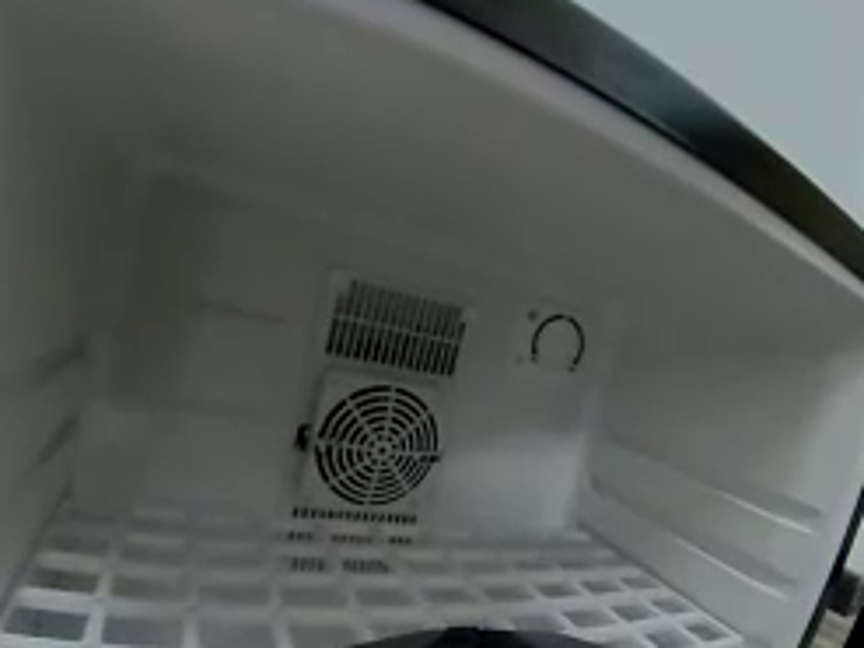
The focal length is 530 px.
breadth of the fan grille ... 8.3 cm
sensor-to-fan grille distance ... 33.3 cm
